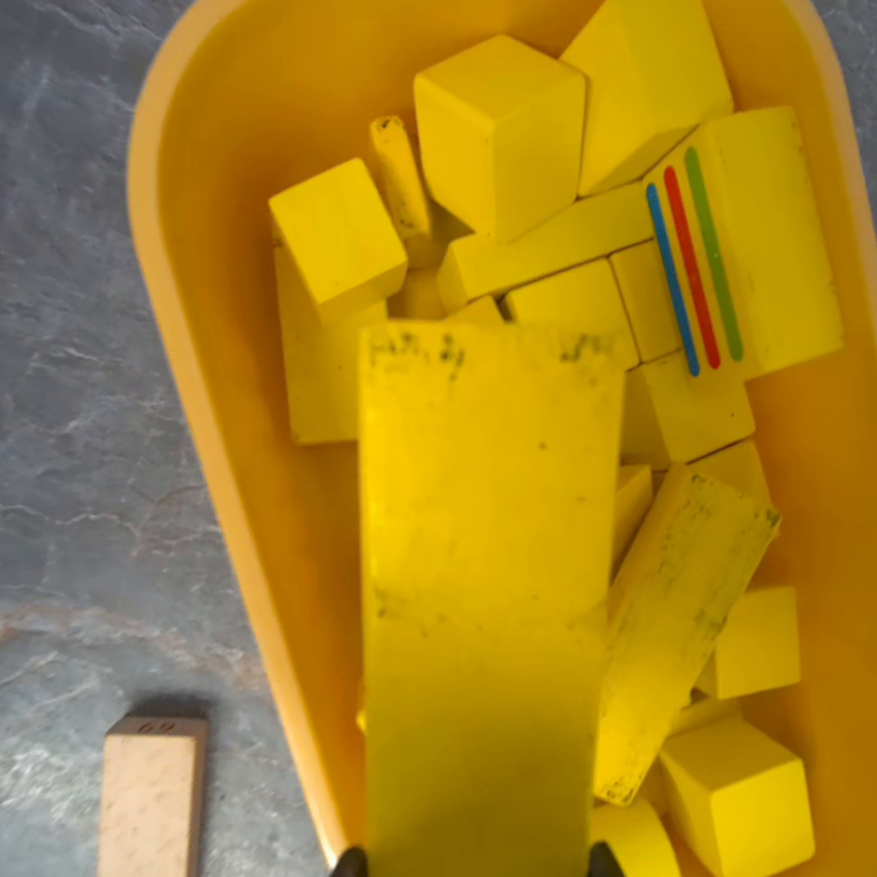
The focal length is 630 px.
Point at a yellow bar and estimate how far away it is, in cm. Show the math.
Position in the image: (488, 406)
Edge pixels: (365, 675), (600, 675)
Apparent size = 600 − 365 = 235 px
Physical size ≈ 2.9 cm
Distance = focal length × physical size ÷ apparent size = 630 × 2.9 ÷ 235 = 7.8 cm
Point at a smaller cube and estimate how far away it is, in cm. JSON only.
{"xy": [735, 778], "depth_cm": 18.1}
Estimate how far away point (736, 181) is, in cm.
14.9
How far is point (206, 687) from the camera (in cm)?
19.4
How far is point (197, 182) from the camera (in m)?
0.138
